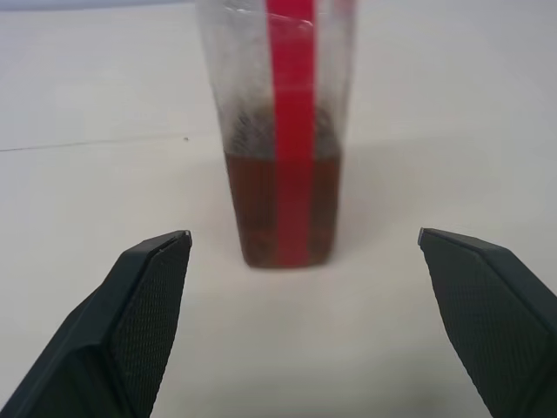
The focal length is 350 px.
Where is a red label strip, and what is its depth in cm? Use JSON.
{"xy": [291, 17], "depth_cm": 10.6}
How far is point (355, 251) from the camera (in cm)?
15.4
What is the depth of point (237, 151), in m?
0.119
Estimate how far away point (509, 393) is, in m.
0.065
